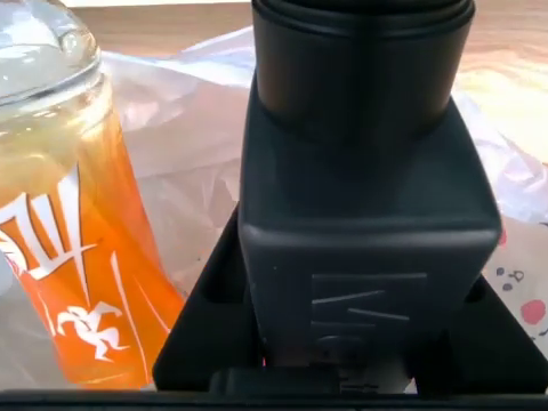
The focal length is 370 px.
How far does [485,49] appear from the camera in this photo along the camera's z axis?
314 mm

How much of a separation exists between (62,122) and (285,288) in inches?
4.14

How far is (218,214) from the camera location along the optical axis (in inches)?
12.54

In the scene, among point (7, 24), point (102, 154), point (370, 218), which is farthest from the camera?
point (102, 154)

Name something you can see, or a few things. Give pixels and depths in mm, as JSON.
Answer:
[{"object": "bag", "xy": [545, 263], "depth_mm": 156}, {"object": "scanner", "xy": [362, 228], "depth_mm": 51}, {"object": "bottle", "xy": [42, 228], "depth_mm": 139}]

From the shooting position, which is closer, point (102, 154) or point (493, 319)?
point (493, 319)

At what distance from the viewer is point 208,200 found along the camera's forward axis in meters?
0.317

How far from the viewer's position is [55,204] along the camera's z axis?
0.136 meters

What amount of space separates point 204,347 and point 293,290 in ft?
0.080

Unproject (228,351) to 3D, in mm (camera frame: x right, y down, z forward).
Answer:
(-8, 27, 72)

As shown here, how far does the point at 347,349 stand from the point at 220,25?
0.873 feet

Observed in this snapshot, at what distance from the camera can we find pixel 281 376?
6.2 centimetres

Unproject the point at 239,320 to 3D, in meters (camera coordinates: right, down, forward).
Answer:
(-0.007, 0.023, 0.077)

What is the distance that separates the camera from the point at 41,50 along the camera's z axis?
0.122 meters

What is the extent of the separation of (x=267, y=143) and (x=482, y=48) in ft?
1.107

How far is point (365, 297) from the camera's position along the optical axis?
0.061 metres

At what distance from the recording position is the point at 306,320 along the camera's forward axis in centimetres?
6.8

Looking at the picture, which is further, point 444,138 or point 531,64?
point 531,64
